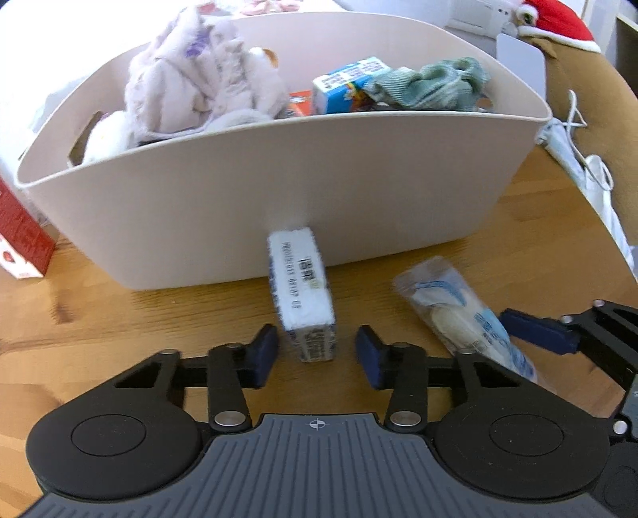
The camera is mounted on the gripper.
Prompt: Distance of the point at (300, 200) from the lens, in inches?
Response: Around 4.9 in.

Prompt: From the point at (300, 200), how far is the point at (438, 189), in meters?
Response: Somewhere around 0.070 m.

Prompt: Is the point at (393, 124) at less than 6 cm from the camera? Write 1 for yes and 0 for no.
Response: 0

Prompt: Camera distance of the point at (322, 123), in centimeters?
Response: Around 9.1 cm.

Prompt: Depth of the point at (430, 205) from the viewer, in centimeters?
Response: It's about 14.9 cm away.

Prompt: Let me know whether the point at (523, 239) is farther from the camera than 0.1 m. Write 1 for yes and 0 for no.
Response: 1

